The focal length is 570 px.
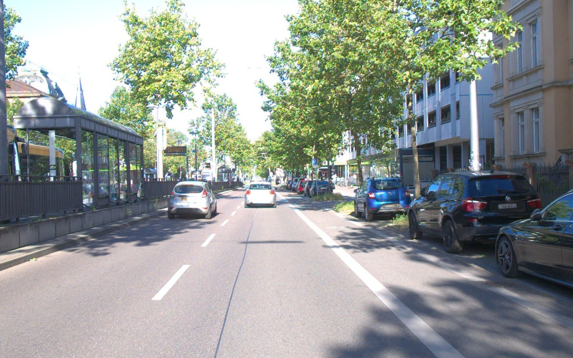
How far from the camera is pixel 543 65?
2633 centimetres

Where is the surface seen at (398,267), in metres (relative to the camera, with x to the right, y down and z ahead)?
(1.98, 1.49, 10.09)

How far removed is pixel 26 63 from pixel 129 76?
5853 millimetres

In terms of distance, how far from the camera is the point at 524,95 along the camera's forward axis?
92.8 ft

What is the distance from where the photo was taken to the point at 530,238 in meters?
8.47

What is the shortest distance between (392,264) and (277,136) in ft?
202

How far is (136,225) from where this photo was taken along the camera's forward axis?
18.9 metres

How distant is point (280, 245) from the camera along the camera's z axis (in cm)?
1320

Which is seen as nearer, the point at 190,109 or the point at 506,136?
the point at 506,136

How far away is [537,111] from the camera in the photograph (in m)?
28.0

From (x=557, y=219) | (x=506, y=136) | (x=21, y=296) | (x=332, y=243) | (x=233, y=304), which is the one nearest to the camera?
(x=233, y=304)

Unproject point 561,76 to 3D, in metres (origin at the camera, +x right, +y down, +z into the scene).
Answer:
(12.28, -4.37, 25.53)

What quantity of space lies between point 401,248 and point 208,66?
74.5ft

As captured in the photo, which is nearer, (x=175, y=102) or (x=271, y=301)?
(x=271, y=301)

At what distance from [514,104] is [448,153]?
961 inches

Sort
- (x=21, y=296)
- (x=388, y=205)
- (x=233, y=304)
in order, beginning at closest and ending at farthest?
1. (x=233, y=304)
2. (x=21, y=296)
3. (x=388, y=205)

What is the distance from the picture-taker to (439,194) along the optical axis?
1315 centimetres

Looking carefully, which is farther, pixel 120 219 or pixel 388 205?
pixel 388 205

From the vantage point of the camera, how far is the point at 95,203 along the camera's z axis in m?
17.2

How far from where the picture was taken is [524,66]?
2818 centimetres

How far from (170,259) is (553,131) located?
20928mm

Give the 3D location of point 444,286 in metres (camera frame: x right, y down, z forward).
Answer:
(2.28, 1.48, 8.22)

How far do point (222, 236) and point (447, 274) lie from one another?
7.31m
